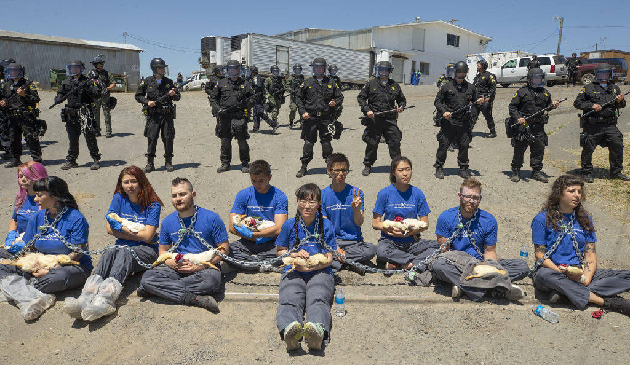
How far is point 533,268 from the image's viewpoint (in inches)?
158

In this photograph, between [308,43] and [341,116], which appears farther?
[308,43]

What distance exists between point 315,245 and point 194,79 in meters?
26.0

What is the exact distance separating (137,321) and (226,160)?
5572mm

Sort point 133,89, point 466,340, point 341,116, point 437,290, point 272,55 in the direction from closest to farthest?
point 466,340 → point 437,290 → point 341,116 → point 272,55 → point 133,89

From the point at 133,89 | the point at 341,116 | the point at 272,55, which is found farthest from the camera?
the point at 133,89

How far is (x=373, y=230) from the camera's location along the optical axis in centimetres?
611

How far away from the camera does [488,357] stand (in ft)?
10.1

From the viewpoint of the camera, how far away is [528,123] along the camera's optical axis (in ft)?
27.2

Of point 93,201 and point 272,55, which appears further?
point 272,55

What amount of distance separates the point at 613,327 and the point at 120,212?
465 cm

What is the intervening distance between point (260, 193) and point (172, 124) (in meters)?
5.23

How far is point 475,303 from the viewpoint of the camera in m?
3.83

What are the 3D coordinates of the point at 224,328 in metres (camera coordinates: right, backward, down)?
(-0.76, -3.53, 1.22)

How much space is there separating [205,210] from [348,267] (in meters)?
1.68

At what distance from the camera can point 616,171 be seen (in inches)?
328

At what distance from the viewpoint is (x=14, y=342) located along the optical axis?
3.39 meters

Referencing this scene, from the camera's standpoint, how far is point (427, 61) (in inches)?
1534

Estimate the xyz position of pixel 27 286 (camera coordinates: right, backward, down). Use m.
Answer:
(-2.63, -3.85, 0.95)

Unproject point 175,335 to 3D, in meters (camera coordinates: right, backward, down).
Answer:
(-1.13, -3.42, 1.25)

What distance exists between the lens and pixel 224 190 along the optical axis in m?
7.83

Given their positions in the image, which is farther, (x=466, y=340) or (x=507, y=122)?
(x=507, y=122)

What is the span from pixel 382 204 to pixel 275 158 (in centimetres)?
595
